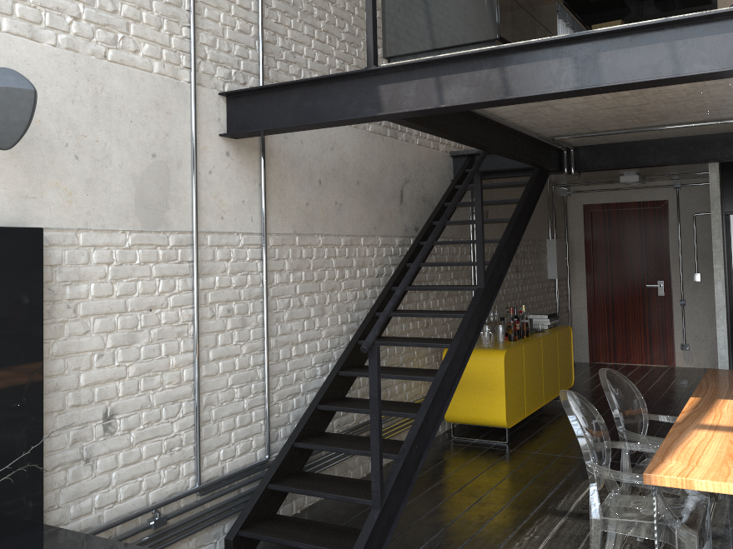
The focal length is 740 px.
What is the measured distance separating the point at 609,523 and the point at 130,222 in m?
2.51

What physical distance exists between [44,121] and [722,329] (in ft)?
19.5

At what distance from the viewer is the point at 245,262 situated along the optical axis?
4244 mm

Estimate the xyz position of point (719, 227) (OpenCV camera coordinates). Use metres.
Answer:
(3.23, -0.43, 6.67)

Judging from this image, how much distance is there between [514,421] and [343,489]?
8.87ft

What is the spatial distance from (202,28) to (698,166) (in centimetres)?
620

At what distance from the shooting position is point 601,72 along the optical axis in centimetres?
306

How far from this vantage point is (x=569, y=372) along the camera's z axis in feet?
25.7

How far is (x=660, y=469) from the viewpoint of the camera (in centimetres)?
286

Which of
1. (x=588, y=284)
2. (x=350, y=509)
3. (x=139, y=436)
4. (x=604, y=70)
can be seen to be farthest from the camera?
(x=588, y=284)

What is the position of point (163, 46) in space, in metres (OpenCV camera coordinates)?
(-1.03, -1.16, 3.68)

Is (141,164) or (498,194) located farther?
(498,194)

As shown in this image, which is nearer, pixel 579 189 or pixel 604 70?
pixel 604 70

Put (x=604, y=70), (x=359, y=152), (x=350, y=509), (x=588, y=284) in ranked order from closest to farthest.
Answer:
(x=604, y=70) → (x=350, y=509) → (x=359, y=152) → (x=588, y=284)

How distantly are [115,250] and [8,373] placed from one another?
767 mm

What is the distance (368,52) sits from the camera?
357 centimetres

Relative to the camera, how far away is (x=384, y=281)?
5689mm

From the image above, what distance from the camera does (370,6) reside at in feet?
11.7

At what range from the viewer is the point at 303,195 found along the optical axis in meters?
4.74

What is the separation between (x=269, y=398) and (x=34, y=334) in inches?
67.6

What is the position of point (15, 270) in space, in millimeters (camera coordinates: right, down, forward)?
(-1358, -18, 2892)

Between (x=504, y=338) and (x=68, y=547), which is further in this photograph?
(x=504, y=338)

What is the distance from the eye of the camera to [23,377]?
116 inches
